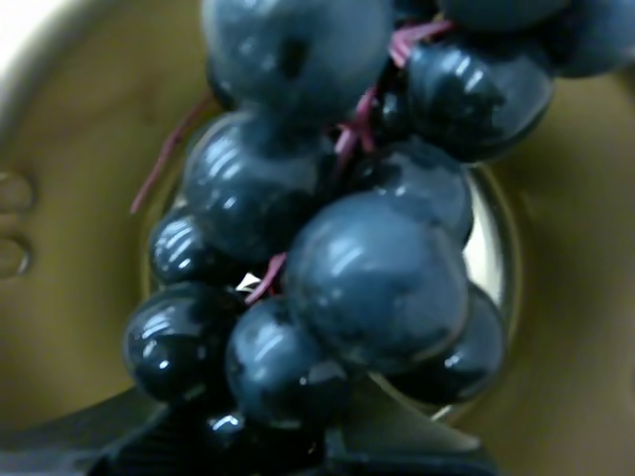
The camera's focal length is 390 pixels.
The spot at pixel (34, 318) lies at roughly 4 inches from the camera.
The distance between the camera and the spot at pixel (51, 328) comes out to 4 inches.
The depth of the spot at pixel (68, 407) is 4 inches.
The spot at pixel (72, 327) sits 4 inches from the camera.
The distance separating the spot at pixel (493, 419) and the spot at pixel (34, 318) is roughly 6 inches.
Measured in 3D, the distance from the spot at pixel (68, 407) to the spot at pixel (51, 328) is 1 inch.
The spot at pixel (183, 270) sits 3 inches from the camera.
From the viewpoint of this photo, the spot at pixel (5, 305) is 4 inches away.
